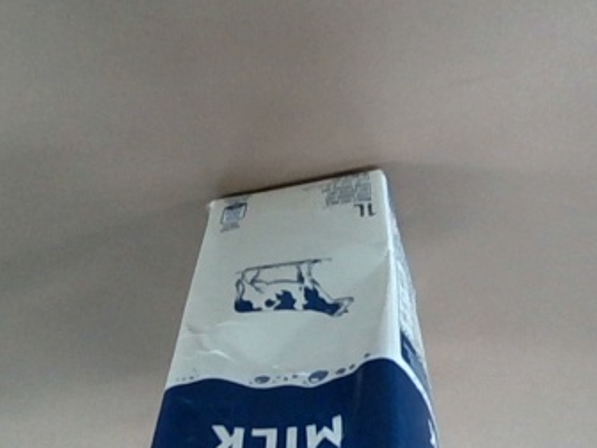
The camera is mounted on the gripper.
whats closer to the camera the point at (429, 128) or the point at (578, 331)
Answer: The point at (429, 128) is nearer the lens.
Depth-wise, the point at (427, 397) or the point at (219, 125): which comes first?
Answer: That's the point at (427, 397).
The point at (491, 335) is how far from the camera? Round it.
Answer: That's 32cm.
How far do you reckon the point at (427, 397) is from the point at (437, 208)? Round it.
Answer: Just about 11cm.
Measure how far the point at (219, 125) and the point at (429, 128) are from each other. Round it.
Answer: Looks like 8cm.
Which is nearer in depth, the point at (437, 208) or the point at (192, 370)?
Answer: The nearer one is the point at (192, 370).
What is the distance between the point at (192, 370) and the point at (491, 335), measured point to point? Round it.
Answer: Estimated: 17cm.
